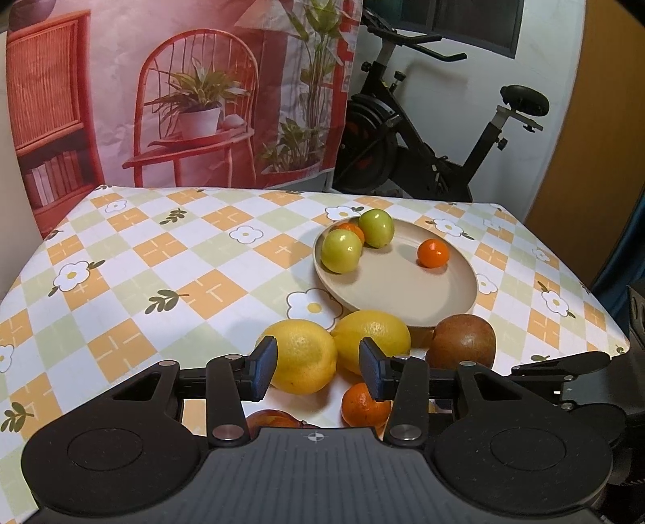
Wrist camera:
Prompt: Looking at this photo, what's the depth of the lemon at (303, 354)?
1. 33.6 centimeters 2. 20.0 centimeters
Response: 2

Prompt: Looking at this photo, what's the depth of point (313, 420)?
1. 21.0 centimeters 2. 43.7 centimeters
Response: 1

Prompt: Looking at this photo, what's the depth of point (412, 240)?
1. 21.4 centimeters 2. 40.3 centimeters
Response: 2

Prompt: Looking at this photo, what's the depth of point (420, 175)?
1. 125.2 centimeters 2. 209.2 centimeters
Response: 1

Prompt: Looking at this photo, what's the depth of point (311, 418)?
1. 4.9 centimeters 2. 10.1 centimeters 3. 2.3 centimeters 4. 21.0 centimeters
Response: 4

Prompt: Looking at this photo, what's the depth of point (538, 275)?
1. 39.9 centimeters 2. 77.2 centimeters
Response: 1

